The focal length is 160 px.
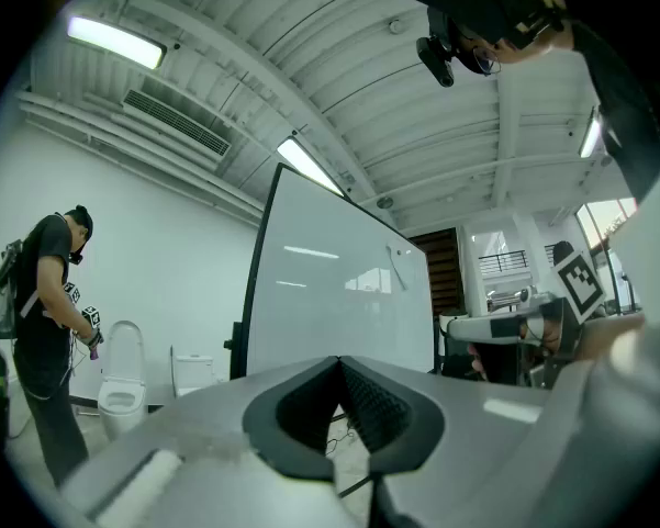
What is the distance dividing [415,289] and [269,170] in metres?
1.892

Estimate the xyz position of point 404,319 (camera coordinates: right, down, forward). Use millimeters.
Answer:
(380, 284, 772)

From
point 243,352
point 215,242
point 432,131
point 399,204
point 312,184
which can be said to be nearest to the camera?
point 243,352

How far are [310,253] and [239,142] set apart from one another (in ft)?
5.506

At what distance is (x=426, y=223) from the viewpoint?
2.160 m

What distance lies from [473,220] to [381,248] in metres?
2.146

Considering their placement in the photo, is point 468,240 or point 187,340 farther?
point 468,240

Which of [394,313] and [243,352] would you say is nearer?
[243,352]

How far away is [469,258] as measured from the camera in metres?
1.933

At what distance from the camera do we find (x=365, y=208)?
194.0 centimetres

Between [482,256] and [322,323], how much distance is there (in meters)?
3.206

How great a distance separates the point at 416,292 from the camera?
0.905 meters

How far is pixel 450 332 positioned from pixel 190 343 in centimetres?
225.3

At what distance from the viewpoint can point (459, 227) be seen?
216.7cm

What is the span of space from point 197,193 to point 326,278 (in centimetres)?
207.0

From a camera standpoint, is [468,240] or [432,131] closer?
[432,131]

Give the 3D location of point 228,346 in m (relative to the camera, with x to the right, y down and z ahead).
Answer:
(-0.241, 0.194, 0.332)

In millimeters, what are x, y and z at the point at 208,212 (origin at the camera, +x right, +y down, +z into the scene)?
(-1542, -666, 1790)

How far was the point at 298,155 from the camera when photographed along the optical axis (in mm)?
1243

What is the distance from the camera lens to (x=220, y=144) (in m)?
1.225

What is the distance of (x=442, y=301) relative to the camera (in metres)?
2.866

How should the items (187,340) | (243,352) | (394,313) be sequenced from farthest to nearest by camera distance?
(187,340) > (394,313) > (243,352)

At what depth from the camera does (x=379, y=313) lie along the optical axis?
669 mm
